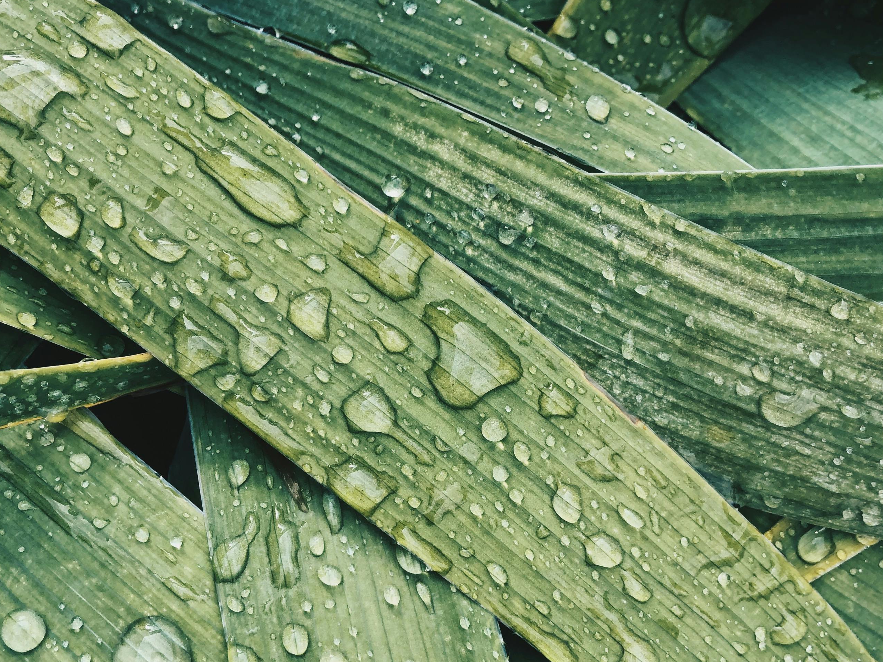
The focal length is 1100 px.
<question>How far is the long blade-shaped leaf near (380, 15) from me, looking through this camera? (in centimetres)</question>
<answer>12.5 centimetres</answer>
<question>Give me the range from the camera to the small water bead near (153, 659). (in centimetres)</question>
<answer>11.0 centimetres</answer>
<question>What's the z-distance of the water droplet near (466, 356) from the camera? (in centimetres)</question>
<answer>11.4 centimetres</answer>
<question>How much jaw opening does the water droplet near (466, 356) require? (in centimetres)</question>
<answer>0.8 centimetres</answer>
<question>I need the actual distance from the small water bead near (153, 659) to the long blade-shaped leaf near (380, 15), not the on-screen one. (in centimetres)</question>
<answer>7.4 centimetres</answer>
